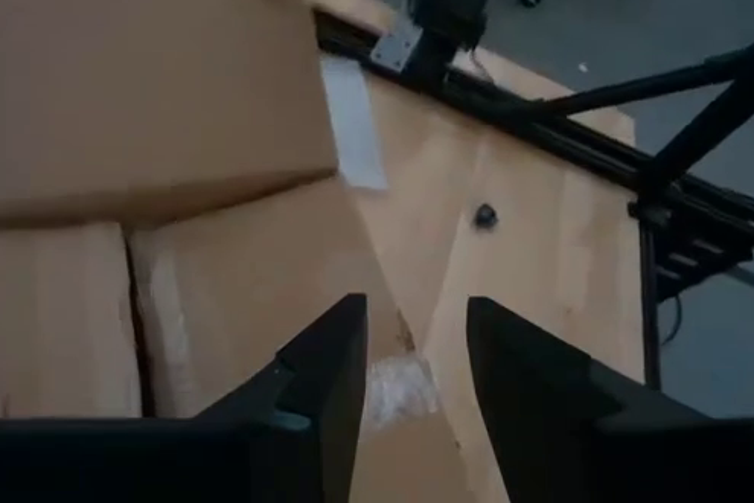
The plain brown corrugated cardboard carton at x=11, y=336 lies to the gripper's left.
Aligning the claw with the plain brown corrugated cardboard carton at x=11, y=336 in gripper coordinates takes 18.8 cm left and 7.3 cm down.
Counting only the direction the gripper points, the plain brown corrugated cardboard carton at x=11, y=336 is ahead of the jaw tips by 11.0 cm.
